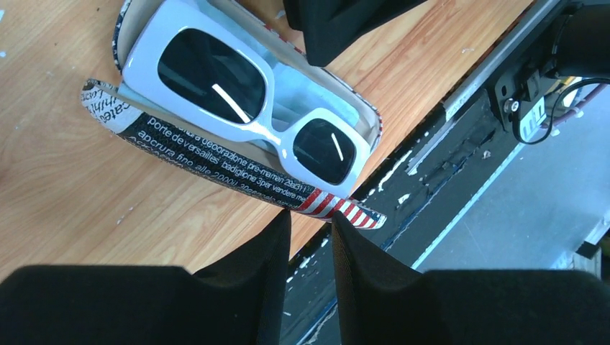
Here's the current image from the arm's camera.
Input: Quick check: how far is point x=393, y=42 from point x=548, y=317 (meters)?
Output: Around 0.221 meters.
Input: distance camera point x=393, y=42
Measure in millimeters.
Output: About 220 millimeters.
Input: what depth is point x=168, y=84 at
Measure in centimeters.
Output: 13.7 centimeters.
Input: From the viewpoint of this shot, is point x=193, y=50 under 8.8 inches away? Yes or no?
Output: yes
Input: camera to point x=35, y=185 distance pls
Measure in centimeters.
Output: Somewhere near 15.1 centimeters.
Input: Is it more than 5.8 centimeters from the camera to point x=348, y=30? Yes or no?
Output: yes
